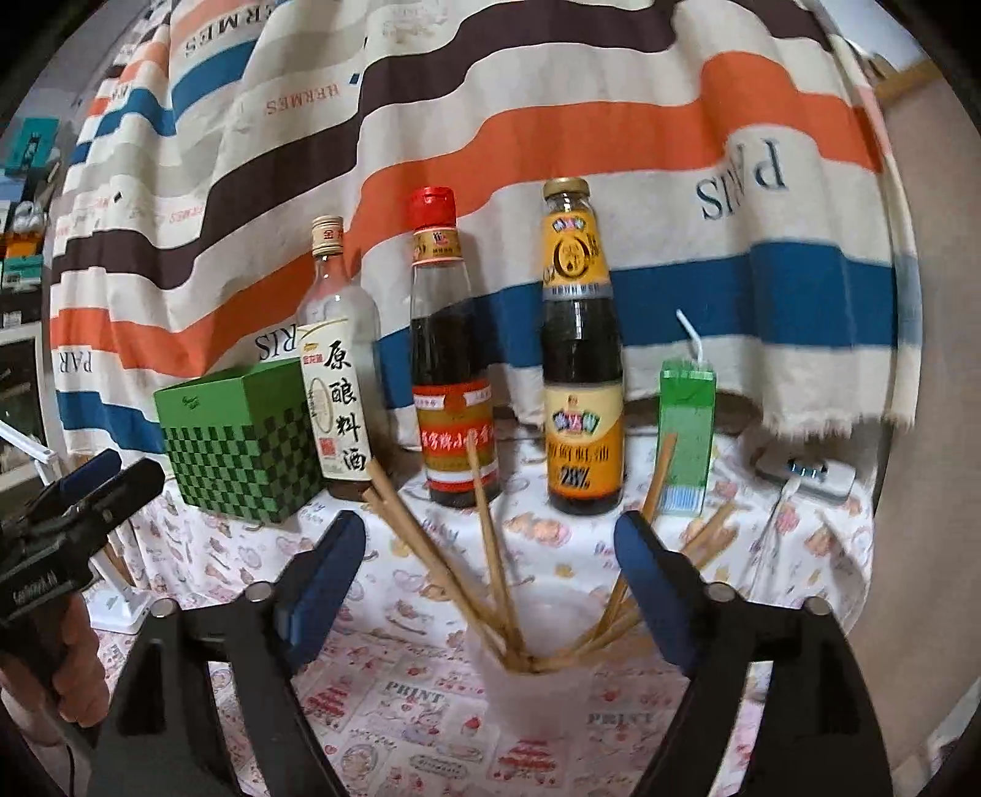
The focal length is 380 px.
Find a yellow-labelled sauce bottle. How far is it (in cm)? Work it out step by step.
Location: (578, 368)
Endpoints: (540, 348), (621, 345)
Size in the image = √((621 - 540)² + (348 - 345)²) = 81 px
Real size ≈ 5.6 cm
Distance = focal length × real size / size in the image = 380 × 5.6 / 81 = 26.3 cm
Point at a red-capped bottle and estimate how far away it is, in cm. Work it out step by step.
Location: (447, 368)
Endpoints: (410, 353), (480, 342)
Size in the image = √((480 - 410)² + (353 - 342)²) = 71 px
Real size ≈ 5.4 cm
Distance = focal length × real size / size in the image = 380 × 5.4 / 71 = 28.9 cm
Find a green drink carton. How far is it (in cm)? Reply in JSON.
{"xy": [688, 434], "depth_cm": 23.4}
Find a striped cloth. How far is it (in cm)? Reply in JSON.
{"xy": [552, 121], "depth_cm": 22.0}
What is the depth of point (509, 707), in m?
0.20
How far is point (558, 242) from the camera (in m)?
0.23
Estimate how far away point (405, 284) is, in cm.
29.2
